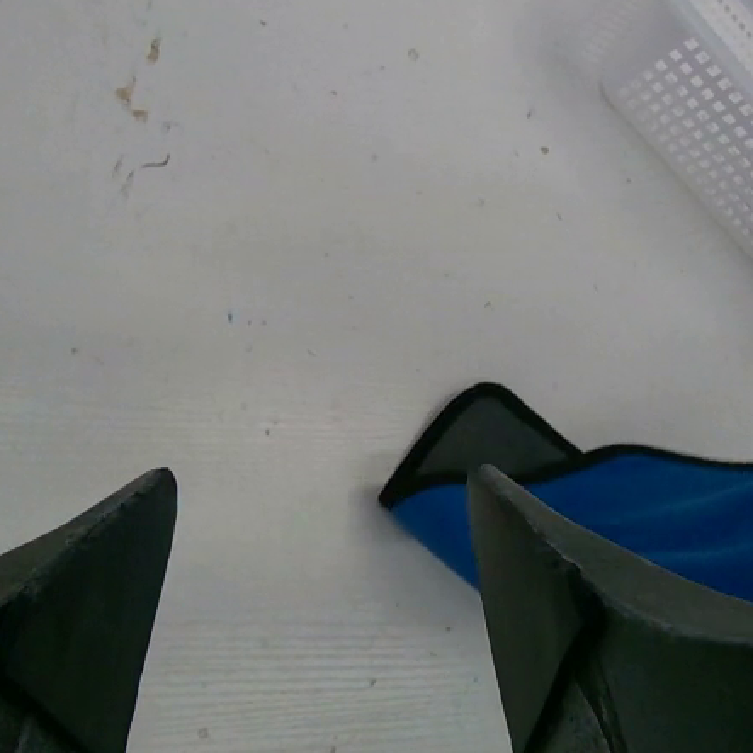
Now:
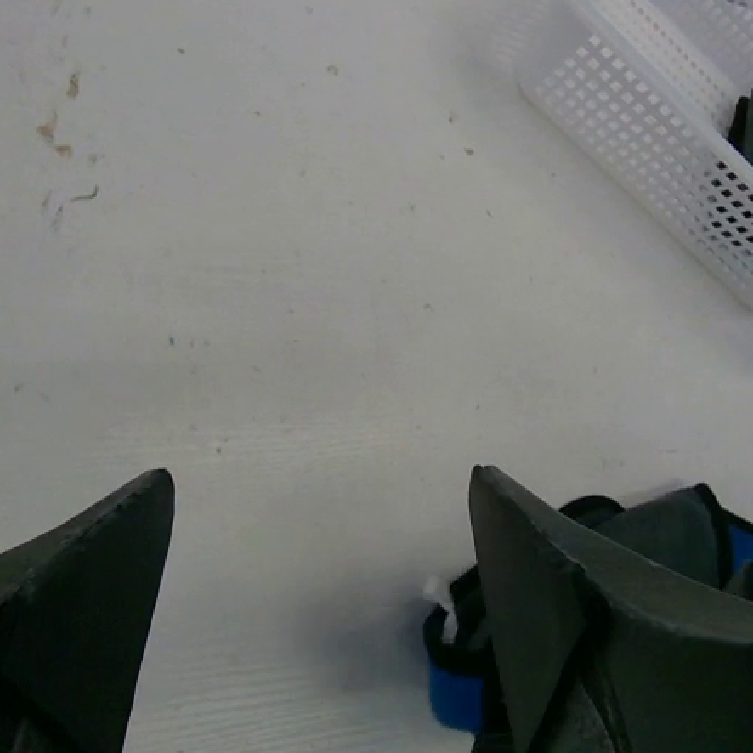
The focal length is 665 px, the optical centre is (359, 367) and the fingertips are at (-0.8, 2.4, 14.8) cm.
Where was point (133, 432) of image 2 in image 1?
[184, 405]
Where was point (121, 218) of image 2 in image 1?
[190, 188]
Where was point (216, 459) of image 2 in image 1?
[265, 440]
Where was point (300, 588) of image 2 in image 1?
[337, 578]
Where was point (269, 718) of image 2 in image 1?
[295, 704]
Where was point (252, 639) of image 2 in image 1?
[285, 625]
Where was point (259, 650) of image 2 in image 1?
[290, 635]
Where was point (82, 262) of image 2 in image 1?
[148, 230]
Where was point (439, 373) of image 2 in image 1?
[493, 373]
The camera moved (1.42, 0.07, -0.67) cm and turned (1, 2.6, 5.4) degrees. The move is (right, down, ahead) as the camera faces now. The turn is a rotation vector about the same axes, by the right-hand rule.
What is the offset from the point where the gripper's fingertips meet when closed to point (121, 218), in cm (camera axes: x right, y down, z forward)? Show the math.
Same point in image 1: (190, 188)
Lens distortion: small
With the camera's turn undone = (190, 188) rotated by (-1, -2.6, -5.4) degrees = (143, 216)
Parallax in x = 143 - 121 = 22 px
Pixels from centre = 143 - 359 = -216 px
Depth = (focal length * move right - pixels from centre * move ahead) / parallax = (665 * 1.42 - (-216) * (-0.67)) / 22 = (944.3 - 144.72) / 22 = 799.58 / 22 = 36.3 cm
Right of the camera = (x - centre x) * depth / focal length = (121 - 359) * 36.3 / 665 = -13.0 cm
Down from the camera = (y - centre y) * depth / focal length = (218 - 367) * 36.3 / 665 = -8.1 cm
From the fingertips = (right, down, depth) - fingertips = (-13.0, -8.1, 36.3) - (-0.8, 2.4, 14.8) = (-12.2, -10.5, 21.5) cm
Would the fingertips close on that exact spot? no
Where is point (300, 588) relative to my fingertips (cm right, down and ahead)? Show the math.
Same point in image 1: (337, 578)
Lens distortion: small
With the camera's turn undone = (337, 578) rotated by (-1, -2.6, -5.4) degrees = (327, 594)
Parallax in x = 327 - 300 = 27 px
Pixels from centre = 327 - 359 = -32 px
Depth = (focal length * move right - pixels from centre * move ahead) / parallax = (665 * 1.42 - (-32) * (-0.67)) / 27 = (944.3 - 21.44) / 27 = 922.86 / 27 = 34.2 cm
Right of the camera = (x - centre x) * depth / focal length = (300 - 359) * 34.2 / 665 = -3.0 cm
Down from the camera = (y - centre y) * depth / focal length = (588 - 367) * 34.2 / 665 = 11.4 cm
From the fingertips = (right, down, depth) - fingertips = (-3.0, 11.4, 34.2) - (-0.8, 2.4, 14.8) = (-2.2, 9.0, 19.4) cm
Would the fingertips close on that exact spot? no
